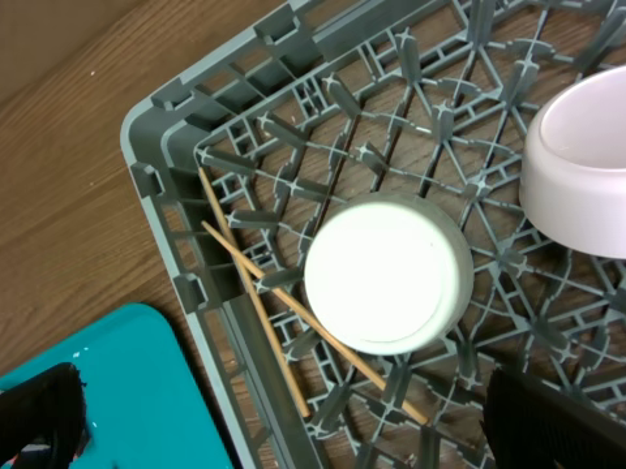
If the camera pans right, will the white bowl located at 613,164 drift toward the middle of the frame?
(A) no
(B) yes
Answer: (B)
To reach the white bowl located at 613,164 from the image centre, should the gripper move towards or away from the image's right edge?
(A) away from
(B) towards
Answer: (B)
